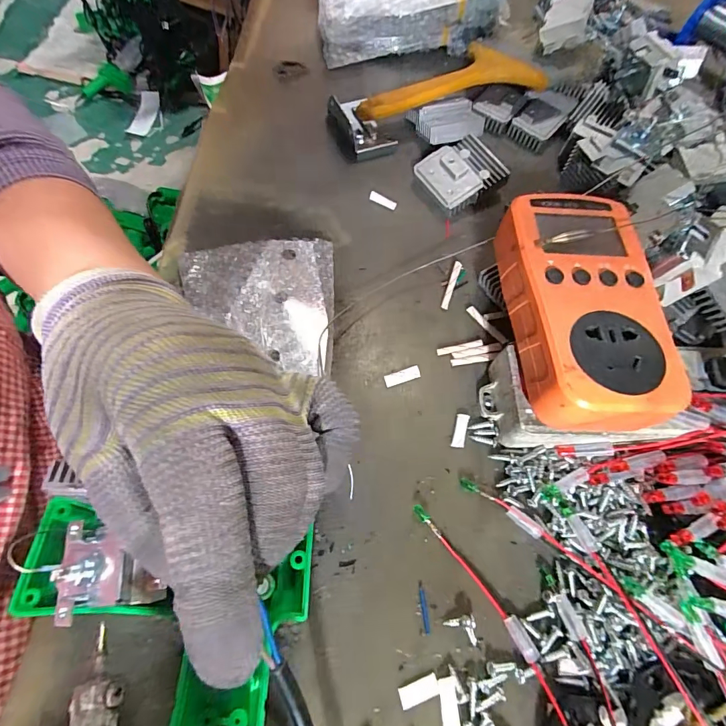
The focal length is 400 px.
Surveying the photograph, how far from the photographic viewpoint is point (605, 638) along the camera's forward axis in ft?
0.606

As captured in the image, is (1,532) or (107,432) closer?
(107,432)

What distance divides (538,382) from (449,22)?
344mm

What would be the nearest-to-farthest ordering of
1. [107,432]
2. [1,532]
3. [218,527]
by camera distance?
[218,527]
[107,432]
[1,532]

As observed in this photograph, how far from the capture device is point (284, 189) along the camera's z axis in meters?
0.293

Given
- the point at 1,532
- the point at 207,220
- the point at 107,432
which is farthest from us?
the point at 207,220

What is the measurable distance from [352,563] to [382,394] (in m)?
0.091

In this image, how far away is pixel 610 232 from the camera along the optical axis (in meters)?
0.206

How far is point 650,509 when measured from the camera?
206mm

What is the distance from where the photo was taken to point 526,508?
0.211 metres

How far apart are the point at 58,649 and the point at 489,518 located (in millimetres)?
210

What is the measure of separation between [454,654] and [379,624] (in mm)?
37

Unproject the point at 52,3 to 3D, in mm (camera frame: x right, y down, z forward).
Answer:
(-1109, -1284, 1412)

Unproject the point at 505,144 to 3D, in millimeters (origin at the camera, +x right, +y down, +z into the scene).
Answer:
(122, -187, 338)

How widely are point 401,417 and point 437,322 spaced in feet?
0.231

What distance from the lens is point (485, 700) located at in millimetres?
175

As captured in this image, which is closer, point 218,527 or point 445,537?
point 218,527

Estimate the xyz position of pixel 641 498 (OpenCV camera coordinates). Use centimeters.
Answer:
(14.7, 7.2, 20.9)

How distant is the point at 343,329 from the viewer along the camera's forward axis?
0.818 feet

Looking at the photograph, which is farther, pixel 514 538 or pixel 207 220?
pixel 207 220

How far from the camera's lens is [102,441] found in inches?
5.04

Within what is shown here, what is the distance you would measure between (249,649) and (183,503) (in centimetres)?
4.1

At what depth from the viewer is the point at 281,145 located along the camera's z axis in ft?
1.015
